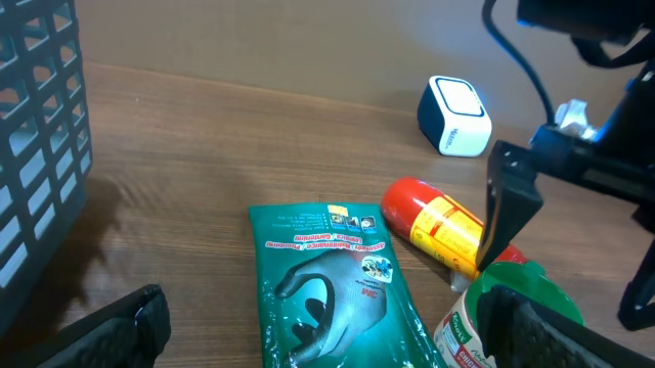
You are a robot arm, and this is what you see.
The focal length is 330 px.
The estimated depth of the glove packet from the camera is 24.5 cm.
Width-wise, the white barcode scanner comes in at 11.0 cm.
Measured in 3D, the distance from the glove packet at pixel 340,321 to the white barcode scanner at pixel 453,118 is 37.7 cm.
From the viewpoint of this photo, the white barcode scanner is 50.6 cm away.
